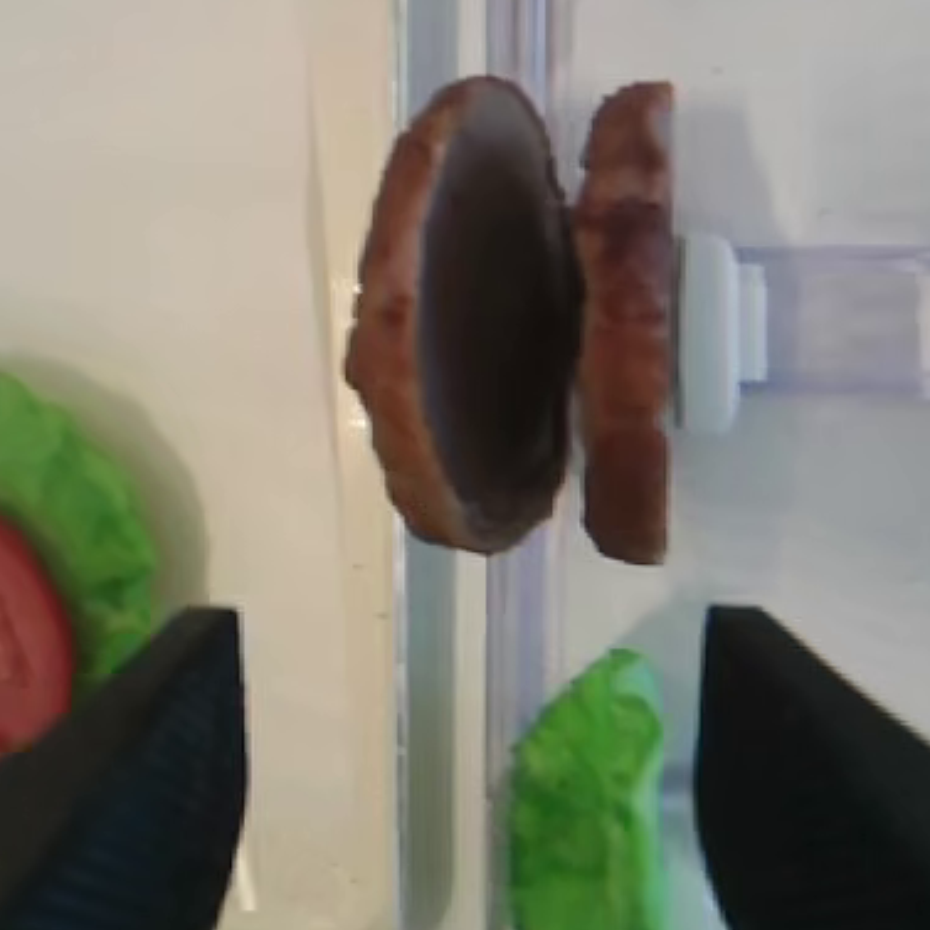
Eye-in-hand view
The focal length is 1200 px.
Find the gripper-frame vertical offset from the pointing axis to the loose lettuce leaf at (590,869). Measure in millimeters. down 132
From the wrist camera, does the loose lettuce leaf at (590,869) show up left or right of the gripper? right
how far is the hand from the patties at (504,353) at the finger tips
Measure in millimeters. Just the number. 117
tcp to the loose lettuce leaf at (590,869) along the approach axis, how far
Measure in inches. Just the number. 4.9
